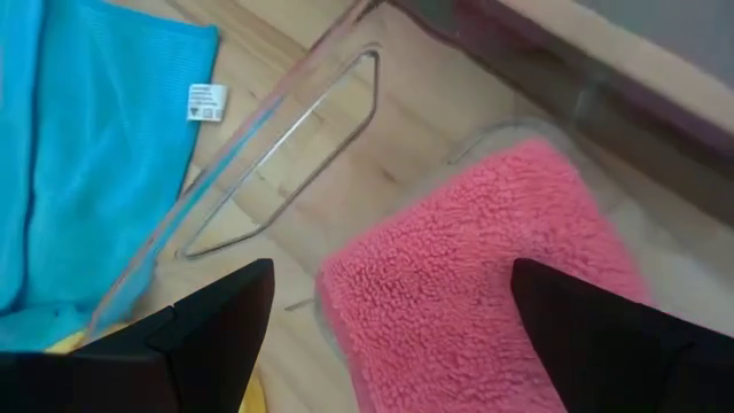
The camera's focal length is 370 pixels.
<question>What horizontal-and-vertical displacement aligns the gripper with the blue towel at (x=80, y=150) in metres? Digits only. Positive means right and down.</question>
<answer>(-0.20, 0.00)</answer>
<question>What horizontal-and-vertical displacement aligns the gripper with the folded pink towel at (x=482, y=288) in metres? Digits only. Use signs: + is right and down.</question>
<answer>(0.03, 0.01)</answer>
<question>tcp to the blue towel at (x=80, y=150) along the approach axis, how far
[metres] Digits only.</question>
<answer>0.15</answer>
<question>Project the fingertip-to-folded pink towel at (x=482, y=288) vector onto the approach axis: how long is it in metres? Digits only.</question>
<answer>0.01</answer>
